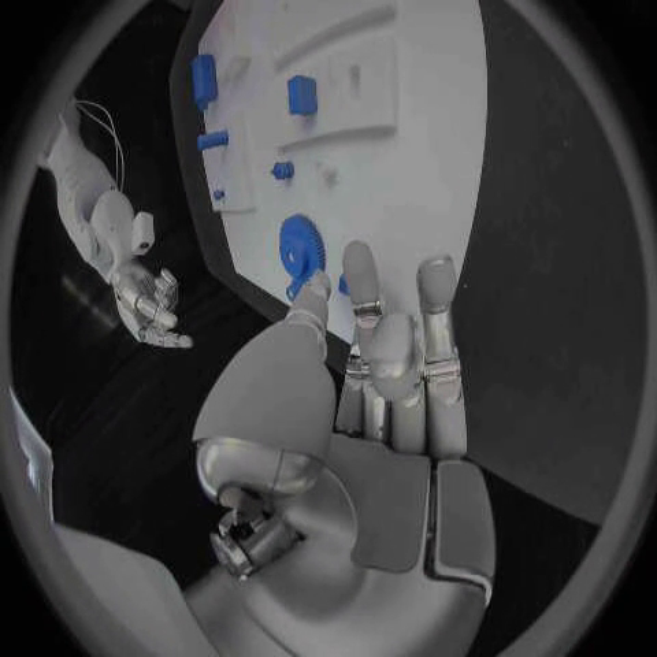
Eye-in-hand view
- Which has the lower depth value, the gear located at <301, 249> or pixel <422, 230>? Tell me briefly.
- Pixel <422, 230> is closer.
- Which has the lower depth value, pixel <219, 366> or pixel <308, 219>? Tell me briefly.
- Pixel <308, 219> is closer.
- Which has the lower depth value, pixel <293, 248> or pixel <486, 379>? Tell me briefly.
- Pixel <486, 379> is closer.
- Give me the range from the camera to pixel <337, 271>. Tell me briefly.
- Roughly 0.187 meters from the viewpoint.
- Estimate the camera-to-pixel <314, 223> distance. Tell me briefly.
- Looks like 0.178 meters.
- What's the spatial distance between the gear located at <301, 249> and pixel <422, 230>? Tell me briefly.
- Roughly 0.119 meters.
